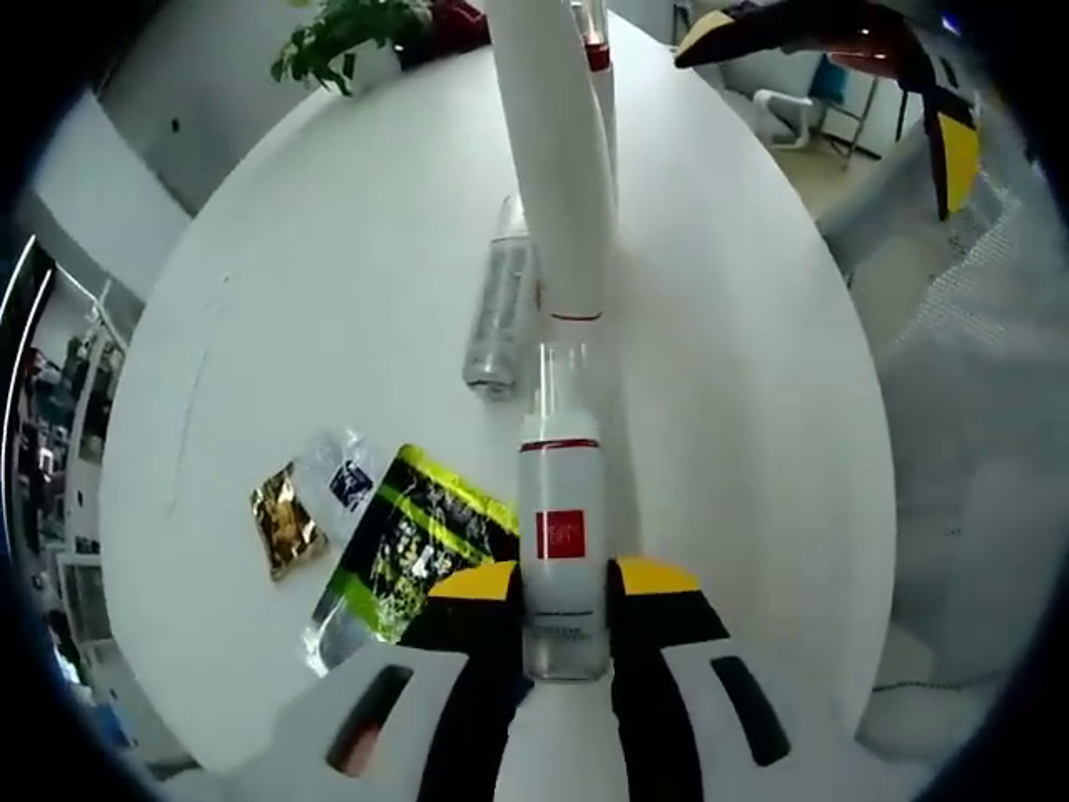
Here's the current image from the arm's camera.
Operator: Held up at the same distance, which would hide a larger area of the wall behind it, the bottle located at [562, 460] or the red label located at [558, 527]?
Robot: the bottle
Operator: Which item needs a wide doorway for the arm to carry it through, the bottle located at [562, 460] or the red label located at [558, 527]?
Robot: the bottle
